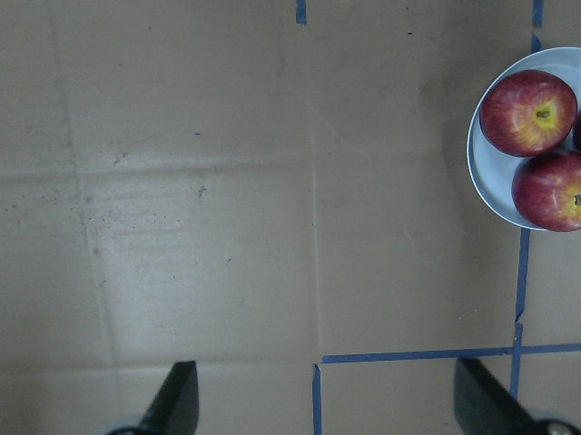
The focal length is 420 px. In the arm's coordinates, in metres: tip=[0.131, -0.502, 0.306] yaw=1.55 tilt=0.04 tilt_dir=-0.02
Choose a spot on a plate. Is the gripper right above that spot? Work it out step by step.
Plate: pixel (491, 167)
Where the gripper would land: (305, 232)
Offset right in the picture ≈ 0.194 m
Offset up in the picture ≈ 0.067 m
Picture right, in the arm's axes = (cos(yaw), sin(yaw)) = (cos(1.55), sin(1.55)) = (0.021, 1.000)
Picture up, in the arm's axes = (-sin(yaw), cos(yaw)) = (-1.000, 0.021)
Move = offset right × picture right + offset up × picture up = 0.194 × (0.021, 1.000) + 0.067 × (-1.000, 0.021) = (-0.063, 0.195) m
New position = tip + move = (0.131, -0.502) + (-0.063, 0.195) = (0.068, -0.307) m
Length of the move = √((-0.063)² + 0.195²) = 0.205 m
Lined up (within 0.02 m)? 0.205 ≥ 0.02, so no
